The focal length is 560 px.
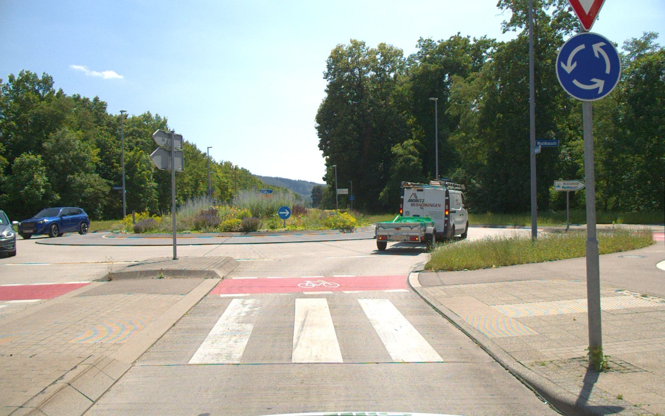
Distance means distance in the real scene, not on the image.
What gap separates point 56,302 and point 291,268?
549 centimetres

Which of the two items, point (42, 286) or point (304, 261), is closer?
point (42, 286)

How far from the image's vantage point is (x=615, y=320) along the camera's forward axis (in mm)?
6692

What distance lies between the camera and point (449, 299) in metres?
8.80

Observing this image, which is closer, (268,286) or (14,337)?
(14,337)

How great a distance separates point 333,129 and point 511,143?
28232mm

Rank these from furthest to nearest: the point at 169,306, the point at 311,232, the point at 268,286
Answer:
the point at 311,232 > the point at 268,286 > the point at 169,306

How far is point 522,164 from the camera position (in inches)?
1873

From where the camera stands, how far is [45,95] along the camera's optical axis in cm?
6330

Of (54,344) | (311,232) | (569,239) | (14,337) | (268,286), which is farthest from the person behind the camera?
(311,232)

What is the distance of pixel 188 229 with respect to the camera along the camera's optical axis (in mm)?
24267

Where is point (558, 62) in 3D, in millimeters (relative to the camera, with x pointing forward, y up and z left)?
(4991, 1209, -1963)

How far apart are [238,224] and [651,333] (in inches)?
766

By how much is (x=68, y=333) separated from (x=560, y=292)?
22.8ft

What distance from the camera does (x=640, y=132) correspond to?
134 ft

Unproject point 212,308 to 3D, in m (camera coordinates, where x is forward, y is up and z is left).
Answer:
(8.22, -1.45, 1.85)

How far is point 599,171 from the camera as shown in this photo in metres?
48.2

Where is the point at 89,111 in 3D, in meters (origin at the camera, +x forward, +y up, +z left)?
(69.45, 11.08, 30.89)

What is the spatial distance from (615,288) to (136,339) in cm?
716

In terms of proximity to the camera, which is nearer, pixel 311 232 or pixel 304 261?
pixel 304 261

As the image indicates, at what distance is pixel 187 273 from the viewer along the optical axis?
11298 mm

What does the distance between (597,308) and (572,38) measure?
149 inches

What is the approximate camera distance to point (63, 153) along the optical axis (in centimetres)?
5824
